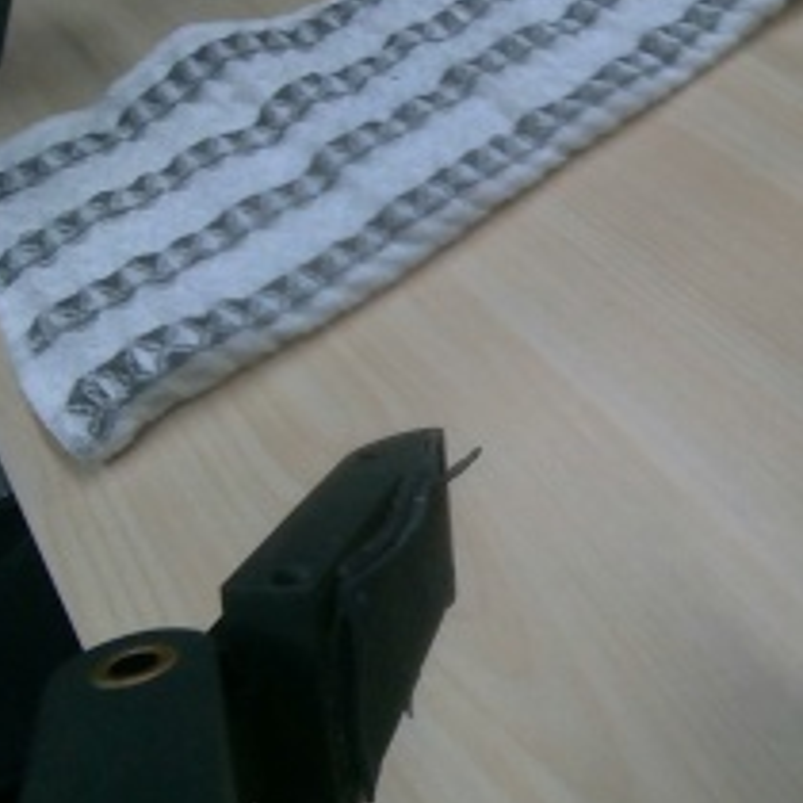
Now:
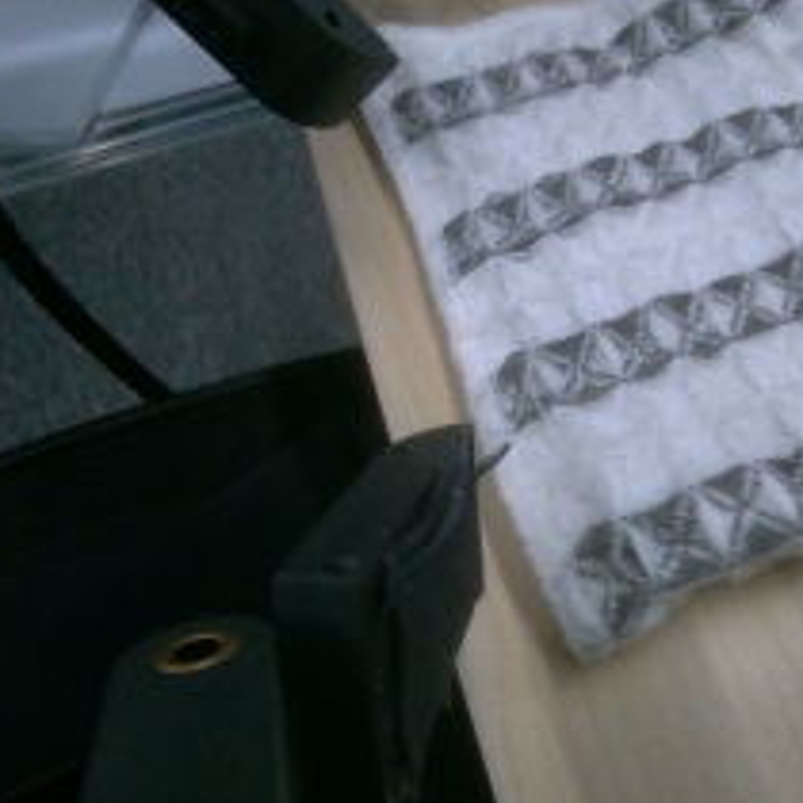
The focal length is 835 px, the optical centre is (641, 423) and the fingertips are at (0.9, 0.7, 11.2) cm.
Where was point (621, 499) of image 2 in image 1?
[95, 366]
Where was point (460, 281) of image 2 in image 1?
[5, 290]
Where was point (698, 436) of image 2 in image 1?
[148, 321]
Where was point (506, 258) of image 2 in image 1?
[34, 267]
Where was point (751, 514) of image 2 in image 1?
[169, 348]
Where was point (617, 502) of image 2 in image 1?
[89, 365]
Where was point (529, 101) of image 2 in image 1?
[53, 173]
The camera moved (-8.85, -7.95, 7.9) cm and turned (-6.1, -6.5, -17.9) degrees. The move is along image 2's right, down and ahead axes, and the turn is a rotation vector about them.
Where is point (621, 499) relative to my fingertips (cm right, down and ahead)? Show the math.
Same point in image 1: (95, 366)
Lens distortion: small
Without the rotation = (95, 366) rotated by (6.1, 6.5, 17.9) degrees = (264, 138)
Disparity in y = 138 - 499 = -361 px
Pixels from centre = 138 - 423 = -285 px
Depth = (focal length * move down - pixels from centre * move ahead) / disparity = (835 * (-7.95) - (-285) * 7.9) / (-361) = (-6638.25 - (-2251.5)) / (-361) = -4386.75 / (-361) = 12.2 cm
Right of the camera = (x - centre x) * depth / focal length = (621 - 641) * 12.2 / 835 = -0.3 cm
Down from the camera = (y - centre y) * depth / focal length = (499 - 423) * 12.2 / 835 = 1.1 cm
Offset = (right, down, depth) - fingertips = (-0.3, 1.1, 12.2) - (0.9, 0.7, 11.2) = (-1.2, 0.4, 1.0) cm
Is that point where the fingertips would close? maybe
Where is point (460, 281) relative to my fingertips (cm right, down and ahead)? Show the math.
Same point in image 1: (5, 290)
Lens distortion: small
Without the rotation = (5, 290) rotated by (6.1, 6.5, 17.9) degrees = (204, 42)
Disparity in x = 204 - 460 = -256 px
Pixels from centre = 204 - 641 = -437 px
Depth = (focal length * move right - pixels from centre * move ahead) / disparity = (835 * (-8.85) - (-437) * 7.9) / (-256) = (-7389.75 - (-3452.3)) / (-256) = -3937.45 / (-256) = 15.4 cm
Right of the camera = (x - centre x) * depth / focal length = (460 - 641) * 15.4 / 835 = -3.3 cm
Down from the camera = (y - centre y) * depth / focal length = (281 - 423) * 15.4 / 835 = -2.6 cm
Offset = (right, down, depth) - fingertips = (-3.3, -2.6, 15.4) - (0.9, 0.7, 11.2) = (-4.2, -3.3, 4.2) cm
Is that point where the fingertips would close? no
